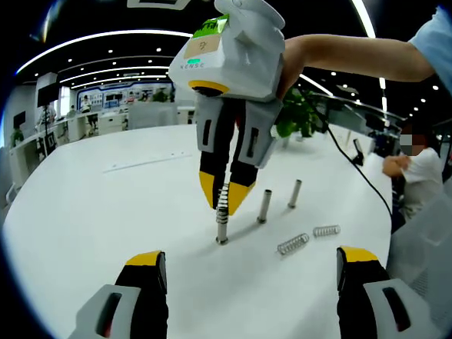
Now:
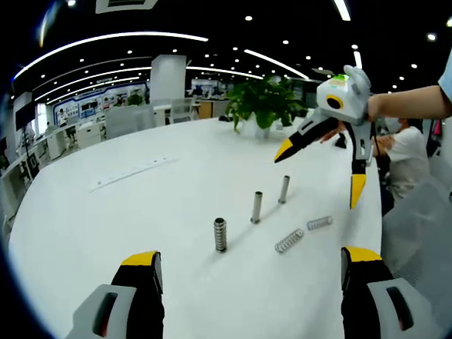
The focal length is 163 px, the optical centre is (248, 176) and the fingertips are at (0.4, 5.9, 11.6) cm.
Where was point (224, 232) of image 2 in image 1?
[226, 223]
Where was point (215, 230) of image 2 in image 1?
[218, 220]
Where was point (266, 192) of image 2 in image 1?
[276, 195]
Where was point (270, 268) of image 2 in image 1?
[271, 270]
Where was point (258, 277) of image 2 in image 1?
[256, 276]
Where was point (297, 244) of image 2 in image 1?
[300, 249]
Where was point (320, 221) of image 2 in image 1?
[328, 228]
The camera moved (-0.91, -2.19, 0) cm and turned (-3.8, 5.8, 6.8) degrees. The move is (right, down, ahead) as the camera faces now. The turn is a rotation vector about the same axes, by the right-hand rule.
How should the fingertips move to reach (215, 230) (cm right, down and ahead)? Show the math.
Same point in image 1: (218, 220)
Lens distortion: too large to triangulate
Depth ≈ 19.1 cm
Right of the camera ≈ -4.1 cm
Down from the camera ≈ 6.7 cm
Offset = (right, down, depth) - fingertips = (-4.1, 6.7, 19.1) - (0.4, 5.9, 11.6) = (-4.5, 0.8, 7.5) cm
Is that point where the fingertips would close? no
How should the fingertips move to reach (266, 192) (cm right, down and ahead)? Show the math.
Same point in image 1: (276, 195)
Lens distortion: too large to triangulate
Depth ≈ 35.6 cm
Right of the camera = (x - centre x) · depth / focal length = (266 - 248) · 35.6 / 163 = 3.9 cm
Down from the camera = (y - centre y) · depth / focal length = (192 - 176) · 35.6 / 163 = 3.5 cm
Offset = (right, down, depth) - fingertips = (3.9, 3.5, 35.6) - (0.4, 5.9, 11.6) = (3.5, -2.4, 24.0) cm
Is that point where the fingertips would close? no
